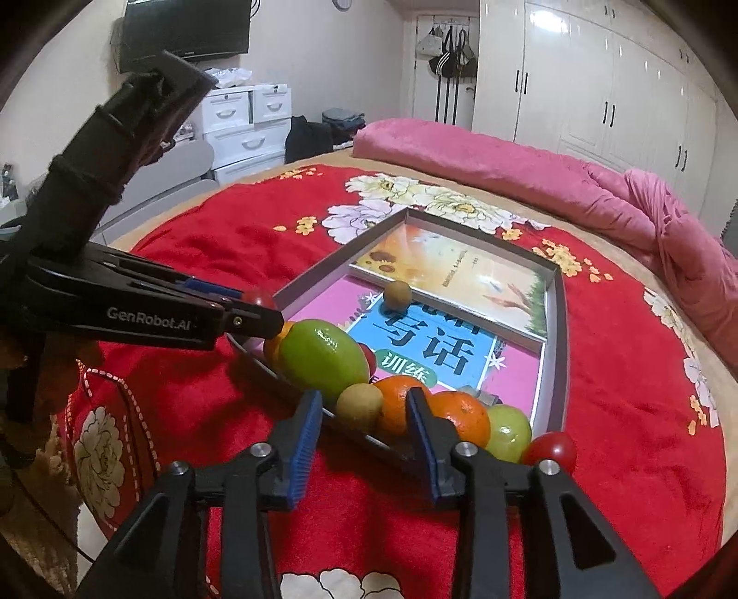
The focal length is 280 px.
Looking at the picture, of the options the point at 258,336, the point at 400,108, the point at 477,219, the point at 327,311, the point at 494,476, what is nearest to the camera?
the point at 494,476

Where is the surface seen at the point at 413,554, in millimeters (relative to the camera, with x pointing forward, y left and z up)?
(115, -26, -127)

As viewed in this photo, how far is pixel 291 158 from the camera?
4.559 feet

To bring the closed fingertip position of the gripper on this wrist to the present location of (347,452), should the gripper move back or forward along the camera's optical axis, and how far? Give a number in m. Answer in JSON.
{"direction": "forward", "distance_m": 0.030}

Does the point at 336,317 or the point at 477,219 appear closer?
the point at 336,317

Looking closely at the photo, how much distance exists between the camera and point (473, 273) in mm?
294

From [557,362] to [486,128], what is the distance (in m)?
2.635

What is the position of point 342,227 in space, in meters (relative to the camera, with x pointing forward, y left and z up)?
(0.354, 0.032, 0.123)

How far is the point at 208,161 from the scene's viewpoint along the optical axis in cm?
96.7

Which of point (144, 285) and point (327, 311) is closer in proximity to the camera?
point (144, 285)

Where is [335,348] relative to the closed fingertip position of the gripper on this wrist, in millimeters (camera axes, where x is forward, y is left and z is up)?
(17, 17, 23)

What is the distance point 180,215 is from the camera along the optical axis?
0.389 m

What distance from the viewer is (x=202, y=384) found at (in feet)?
0.592

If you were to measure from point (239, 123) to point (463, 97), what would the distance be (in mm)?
2545

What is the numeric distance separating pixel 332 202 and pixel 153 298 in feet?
1.294

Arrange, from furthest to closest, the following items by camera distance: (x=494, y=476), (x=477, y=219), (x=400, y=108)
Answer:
1. (x=400, y=108)
2. (x=477, y=219)
3. (x=494, y=476)

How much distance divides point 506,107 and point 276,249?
8.502ft

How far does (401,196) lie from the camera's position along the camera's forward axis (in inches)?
17.71

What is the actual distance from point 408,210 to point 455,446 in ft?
1.152

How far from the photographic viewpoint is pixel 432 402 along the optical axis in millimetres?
131

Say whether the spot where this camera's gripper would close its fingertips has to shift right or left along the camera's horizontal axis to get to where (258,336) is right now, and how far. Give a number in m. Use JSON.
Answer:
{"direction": "left", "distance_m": 0.061}

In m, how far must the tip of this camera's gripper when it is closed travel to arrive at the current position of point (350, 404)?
0.010

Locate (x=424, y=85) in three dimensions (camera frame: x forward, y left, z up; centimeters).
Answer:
(233.8, -66.8, 271.4)

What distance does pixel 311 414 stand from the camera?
0.100m

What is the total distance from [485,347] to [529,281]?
134mm

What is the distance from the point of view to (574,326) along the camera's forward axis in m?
0.245

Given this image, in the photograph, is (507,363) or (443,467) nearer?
(443,467)
